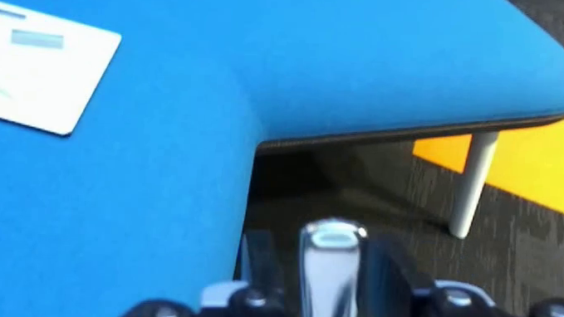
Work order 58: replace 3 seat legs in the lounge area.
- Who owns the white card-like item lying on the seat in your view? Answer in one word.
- Unknown
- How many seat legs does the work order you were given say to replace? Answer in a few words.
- 3 seat legs
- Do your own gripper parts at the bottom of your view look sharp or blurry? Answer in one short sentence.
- They look blurry and out of focus.
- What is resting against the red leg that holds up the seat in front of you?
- The leg is silvery-grey, not red.
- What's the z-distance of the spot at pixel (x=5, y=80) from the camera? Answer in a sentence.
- Its depth is about 60.6 cm.
